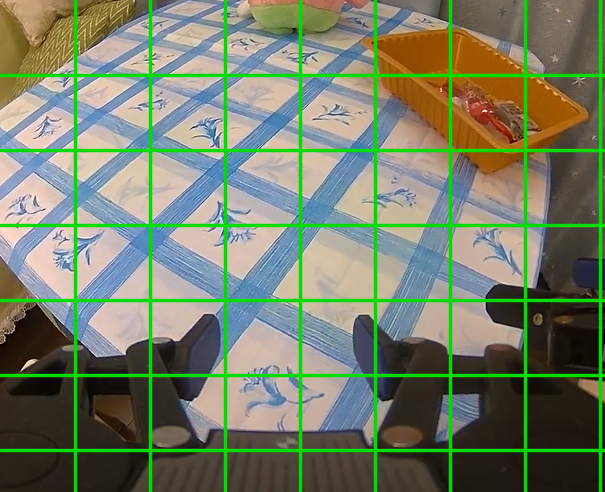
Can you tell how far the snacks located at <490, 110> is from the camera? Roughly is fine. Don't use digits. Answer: Four hundred seventy-two millimetres.
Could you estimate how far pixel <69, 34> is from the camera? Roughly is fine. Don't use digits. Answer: Nine hundred twenty-seven millimetres.
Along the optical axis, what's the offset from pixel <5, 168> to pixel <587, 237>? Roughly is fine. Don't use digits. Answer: Five hundred forty-nine millimetres.
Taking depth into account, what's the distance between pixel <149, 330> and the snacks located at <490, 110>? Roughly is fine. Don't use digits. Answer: Four hundred eighty-five millimetres.
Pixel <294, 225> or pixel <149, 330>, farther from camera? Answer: Pixel <294, 225>.
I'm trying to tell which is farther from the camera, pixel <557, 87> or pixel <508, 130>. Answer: Pixel <557, 87>.
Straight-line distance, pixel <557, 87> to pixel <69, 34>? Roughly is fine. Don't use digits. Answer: One thousand three hundred fifty-five millimetres.
